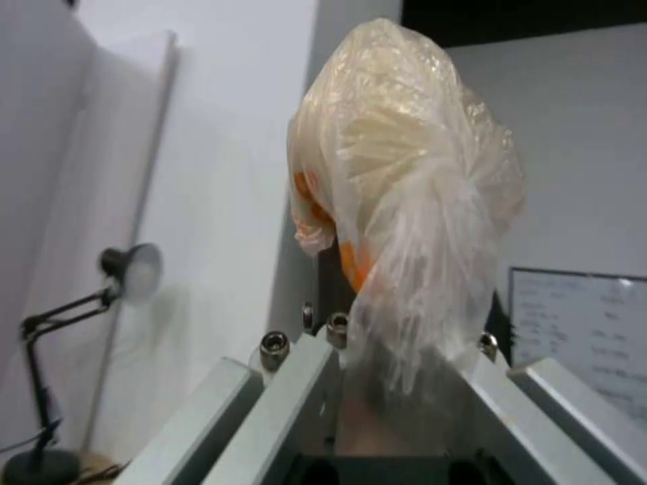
How far does the camera sit from pixel x=23, y=439 in cm? Digits only.
99.6
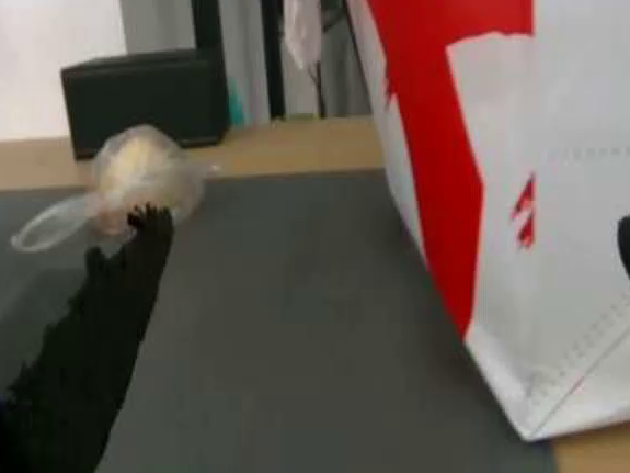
How far does the camera sit from pixel x=470, y=183 in cm? Digits only.
22.3
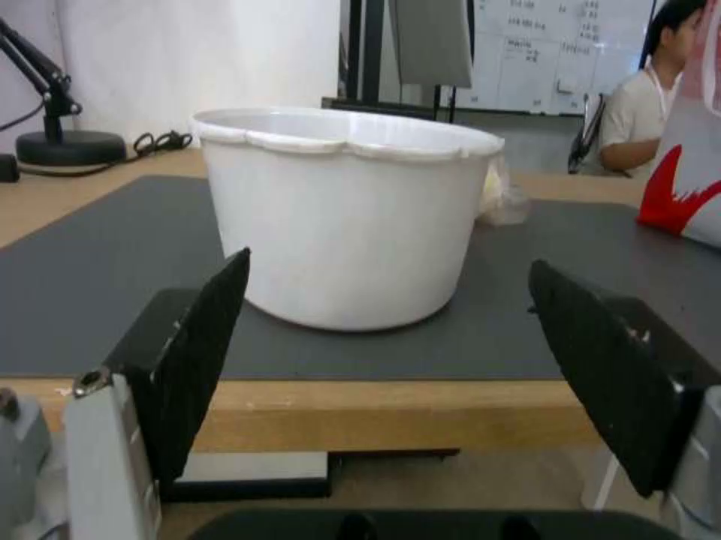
How far does the camera sit from pixel x=486, y=102 in cm? Digits only.
284.7
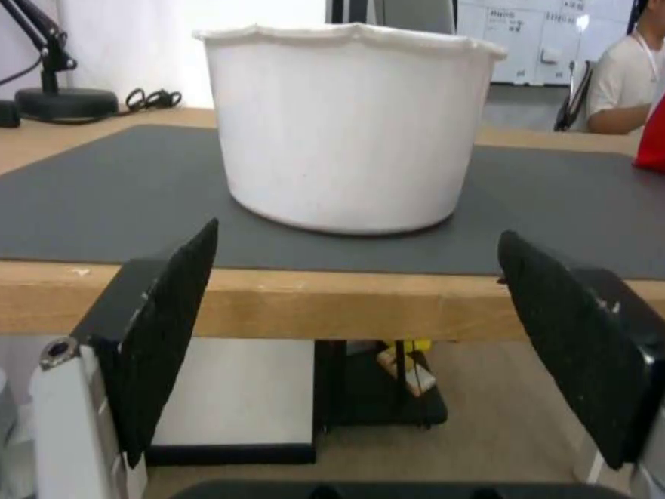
How far does the camera sit from pixel x=595, y=16 in cm? Digits only.
281.0
